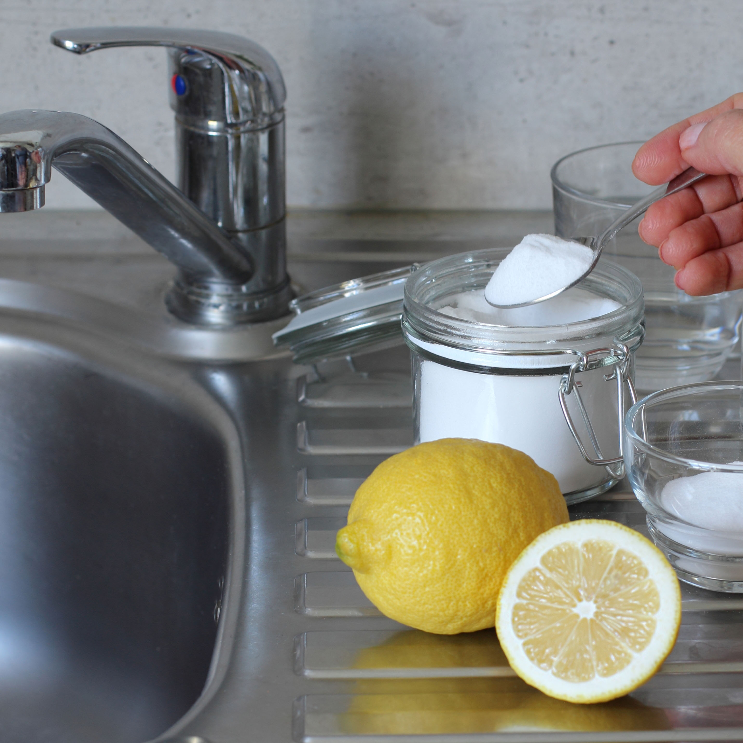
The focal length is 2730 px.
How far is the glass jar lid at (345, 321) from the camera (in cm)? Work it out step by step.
Edges: (274, 343), (419, 265)
Physical size: about 7.2 cm
Size in pixels = sqrt((419 - 274)^2 + (343 - 265)^2) = 165 px
Distance = focal length * physical size / size in pixels = 2730 * 7.2 / 165 = 119.1 cm
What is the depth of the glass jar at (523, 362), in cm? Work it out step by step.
Edges: (599, 267), (599, 493)
Physical size: about 9.0 cm
Size in pixels = 493 - 267 = 226 px
Distance = focal length * physical size / size in pixels = 2730 * 9.0 / 226 = 108.7 cm
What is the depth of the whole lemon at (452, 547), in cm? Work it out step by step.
Edges: (505, 446), (384, 614)
Physical size: about 7.7 cm
Size in pixels = sqrt((505 - 384)^2 + (614 - 446)^2) = 207 px
Distance = focal length * physical size / size in pixels = 2730 * 7.7 / 207 = 101.6 cm
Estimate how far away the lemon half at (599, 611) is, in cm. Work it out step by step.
Edges: (496, 611), (681, 611)
Physical size: about 6.7 cm
Size in pixels = 681 - 496 = 185 px
Distance = focal length * physical size / size in pixels = 2730 * 6.7 / 185 = 98.9 cm
